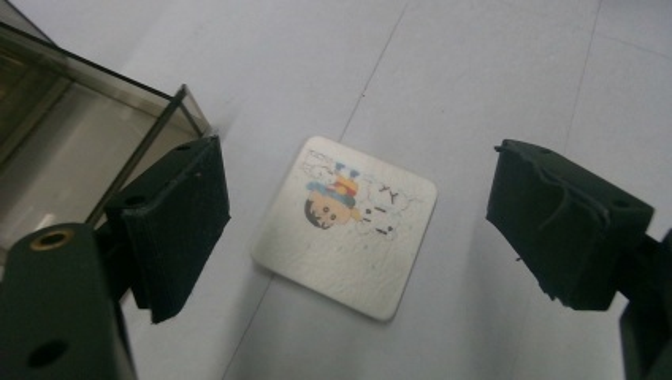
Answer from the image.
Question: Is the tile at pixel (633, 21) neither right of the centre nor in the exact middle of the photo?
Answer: no

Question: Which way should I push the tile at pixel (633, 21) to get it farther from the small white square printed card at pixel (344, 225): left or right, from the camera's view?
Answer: right

